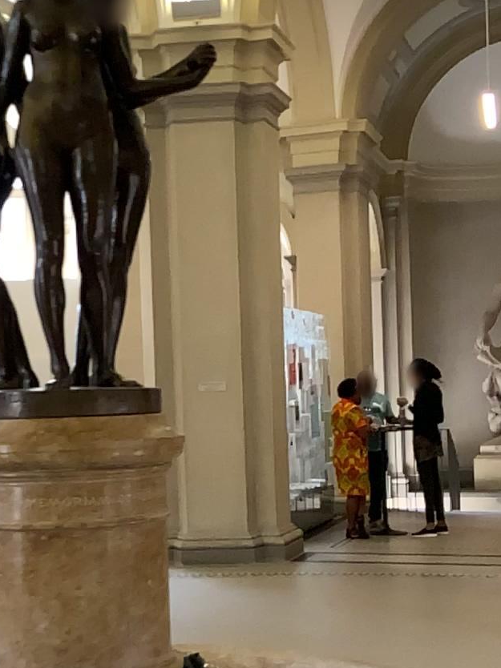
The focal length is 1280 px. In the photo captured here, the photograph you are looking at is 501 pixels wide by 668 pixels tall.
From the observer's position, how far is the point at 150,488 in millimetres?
2633

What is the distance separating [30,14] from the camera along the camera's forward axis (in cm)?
263

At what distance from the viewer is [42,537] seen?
2.52 metres

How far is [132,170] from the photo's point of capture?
9.17 feet

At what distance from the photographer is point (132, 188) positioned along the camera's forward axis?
2783mm

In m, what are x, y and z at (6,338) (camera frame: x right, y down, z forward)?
(-0.51, 0.01, 2.64)

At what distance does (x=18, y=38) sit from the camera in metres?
2.64

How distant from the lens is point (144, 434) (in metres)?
2.61

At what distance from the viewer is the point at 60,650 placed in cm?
252

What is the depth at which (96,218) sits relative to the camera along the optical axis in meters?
2.64
